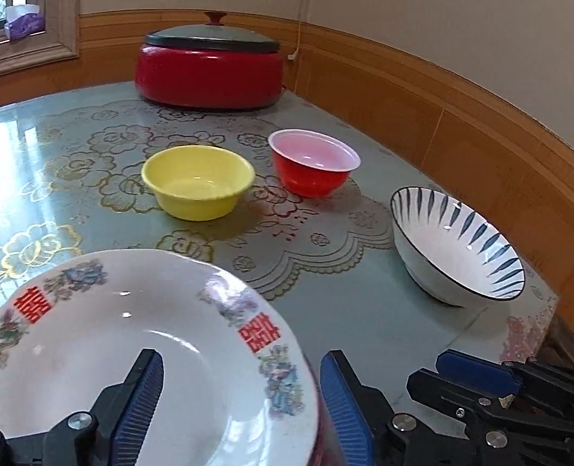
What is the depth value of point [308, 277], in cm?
31.0 cm
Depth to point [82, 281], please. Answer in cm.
18.9 cm
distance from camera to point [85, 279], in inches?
7.5 in
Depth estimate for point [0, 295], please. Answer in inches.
8.1 in
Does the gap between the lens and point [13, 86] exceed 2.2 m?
no
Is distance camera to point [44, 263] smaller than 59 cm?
yes
